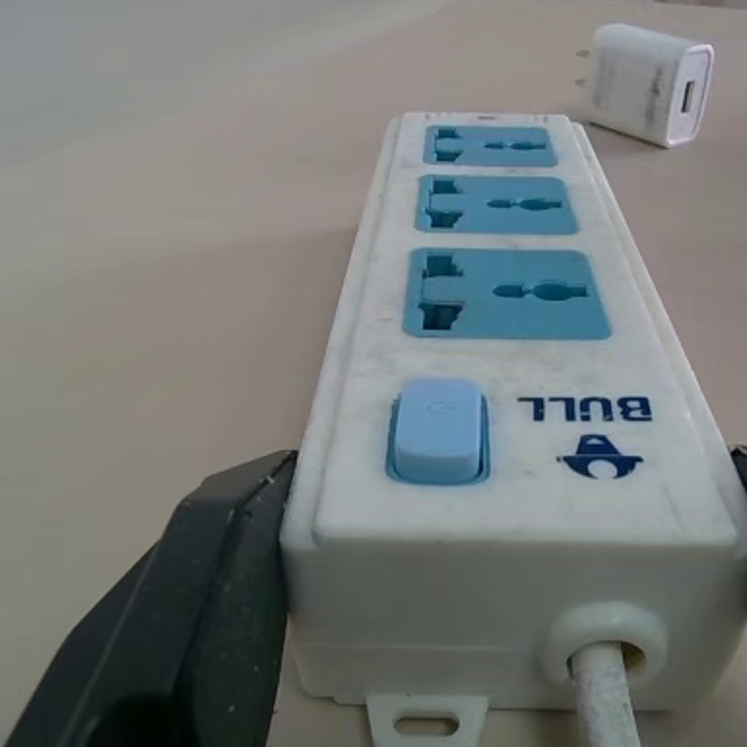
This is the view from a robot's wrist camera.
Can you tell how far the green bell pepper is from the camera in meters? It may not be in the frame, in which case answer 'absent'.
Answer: absent
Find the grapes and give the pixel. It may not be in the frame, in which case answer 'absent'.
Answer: absent
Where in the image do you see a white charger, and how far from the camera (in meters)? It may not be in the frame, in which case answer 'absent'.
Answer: <645, 84>, 0.297 meters
